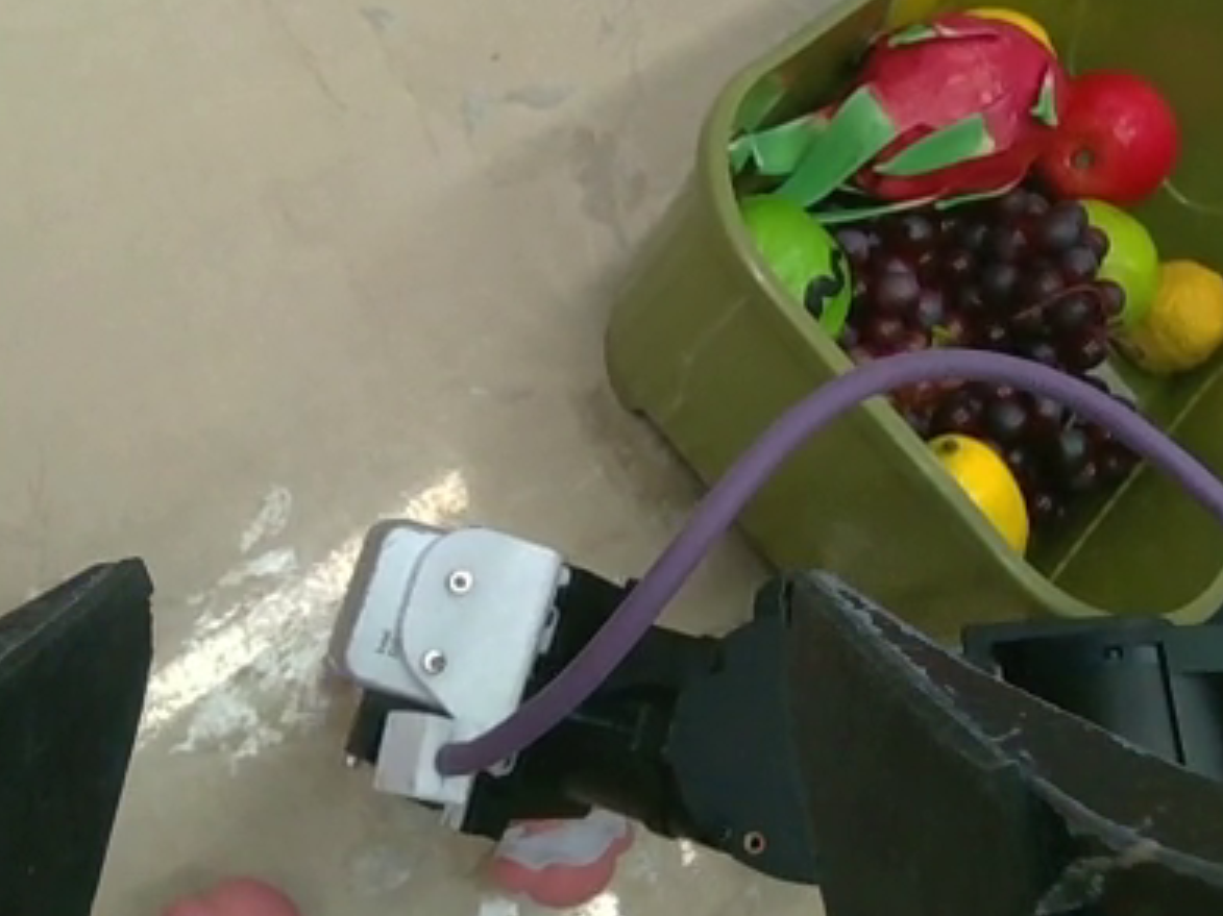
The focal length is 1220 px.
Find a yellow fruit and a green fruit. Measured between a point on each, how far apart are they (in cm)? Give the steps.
Yellow fruit: pixel (1190, 314), depth ≈ 65.5 cm
Green fruit: pixel (789, 236), depth ≈ 50.6 cm
Gap across the image ≈ 25.1 cm
Depth gap = 65.5 − 50.6 = 14.9 cm
Straight-line distance = √(gap across the image² + depth gap²) = √(25.1² + 14.9²) = 29.2 cm
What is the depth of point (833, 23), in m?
0.514
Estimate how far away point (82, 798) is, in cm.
12.3
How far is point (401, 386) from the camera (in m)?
0.572
